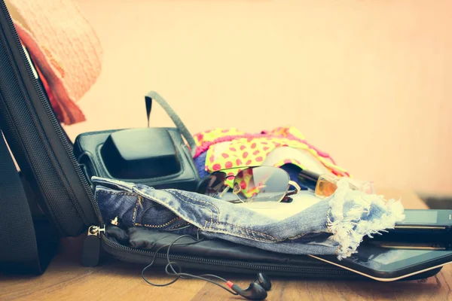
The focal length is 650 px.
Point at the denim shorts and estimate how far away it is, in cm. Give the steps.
Pixel: (248, 224)
Edge pixels: (99, 206), (400, 220)
Apparent span = √((400 - 99)² + (220 - 206)²) = 301 px
Real span ≈ 29.8 cm
Depth = focal length · real span / apparent span = 650 · 29.8 / 301 = 64.4 cm
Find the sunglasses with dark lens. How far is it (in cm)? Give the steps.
Pixel: (249, 185)
Edge pixels: (198, 185), (299, 186)
Apparent span = √((299 - 198)² + (186 - 185)²) = 101 px
Real span ≈ 11.9 cm
Depth = focal length · real span / apparent span = 650 · 11.9 / 101 = 76.6 cm
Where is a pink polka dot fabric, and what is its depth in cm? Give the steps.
Pixel: (256, 149)
Edge pixels: (197, 144), (349, 174)
Apparent span = √((349 - 197)² + (174 - 144)²) = 155 px
Real span ≈ 21.7 cm
Depth = focal length · real span / apparent span = 650 · 21.7 / 155 = 91.0 cm
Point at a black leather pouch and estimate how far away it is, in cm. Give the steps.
Pixel: (142, 153)
Edge pixels: (74, 150), (191, 155)
Apparent span = √((191 - 74)² + (155 - 150)²) = 117 px
Real span ≈ 14.1 cm
Depth = focal length · real span / apparent span = 650 · 14.1 / 117 = 78.3 cm
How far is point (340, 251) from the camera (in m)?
0.62
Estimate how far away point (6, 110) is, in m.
0.63
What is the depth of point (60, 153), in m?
0.65
